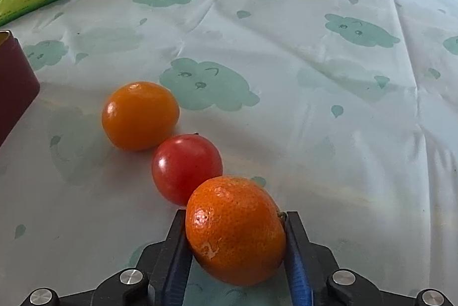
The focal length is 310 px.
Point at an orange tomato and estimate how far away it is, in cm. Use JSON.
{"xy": [142, 114], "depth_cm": 13.9}
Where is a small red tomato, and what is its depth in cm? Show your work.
Position in the image: (186, 160)
Edges: (157, 187), (210, 142)
Size in pixels = sqrt((210 - 157)**2 + (187 - 142)**2) = 70 px
Real size ~ 3.0 cm
Depth = focal length * real size / size in pixels = 310 * 3.0 / 70 = 13.3 cm
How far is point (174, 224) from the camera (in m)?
0.103
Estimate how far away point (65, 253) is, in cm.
12.0
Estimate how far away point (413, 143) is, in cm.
15.5
